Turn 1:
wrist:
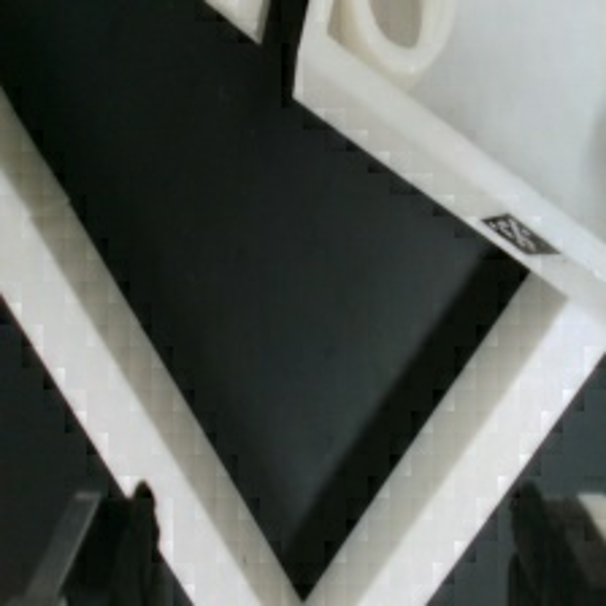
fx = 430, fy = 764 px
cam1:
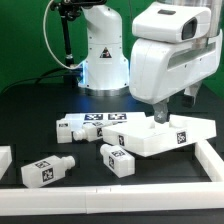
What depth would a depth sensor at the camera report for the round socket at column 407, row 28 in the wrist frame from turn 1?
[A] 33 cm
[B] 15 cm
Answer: [B] 15 cm
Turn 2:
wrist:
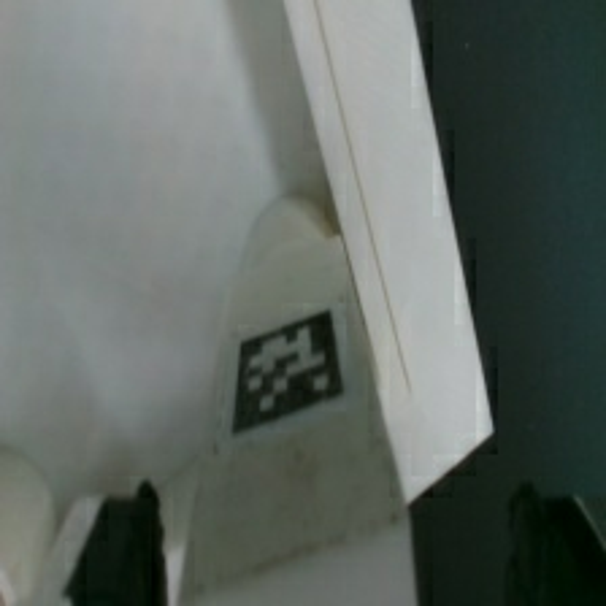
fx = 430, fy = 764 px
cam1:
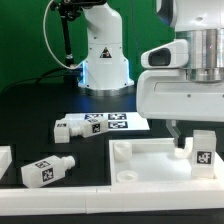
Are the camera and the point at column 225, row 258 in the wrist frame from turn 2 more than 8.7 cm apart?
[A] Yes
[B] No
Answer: [A] Yes
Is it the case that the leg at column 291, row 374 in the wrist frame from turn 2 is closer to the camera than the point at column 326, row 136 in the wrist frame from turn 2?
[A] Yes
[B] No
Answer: [A] Yes
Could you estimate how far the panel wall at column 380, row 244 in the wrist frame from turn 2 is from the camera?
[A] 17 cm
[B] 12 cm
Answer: [B] 12 cm
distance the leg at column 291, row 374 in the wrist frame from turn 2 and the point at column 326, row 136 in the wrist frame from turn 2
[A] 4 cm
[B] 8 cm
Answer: [A] 4 cm
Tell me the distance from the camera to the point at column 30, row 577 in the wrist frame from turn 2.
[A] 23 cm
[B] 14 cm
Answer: [B] 14 cm
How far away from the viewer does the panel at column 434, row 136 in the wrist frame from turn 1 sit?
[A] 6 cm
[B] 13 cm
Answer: [B] 13 cm
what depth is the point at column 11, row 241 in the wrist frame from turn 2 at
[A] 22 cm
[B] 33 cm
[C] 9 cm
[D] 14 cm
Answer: [D] 14 cm
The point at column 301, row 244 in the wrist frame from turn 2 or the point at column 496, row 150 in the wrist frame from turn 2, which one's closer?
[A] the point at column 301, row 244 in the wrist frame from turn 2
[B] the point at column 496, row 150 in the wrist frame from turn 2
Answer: [A] the point at column 301, row 244 in the wrist frame from turn 2
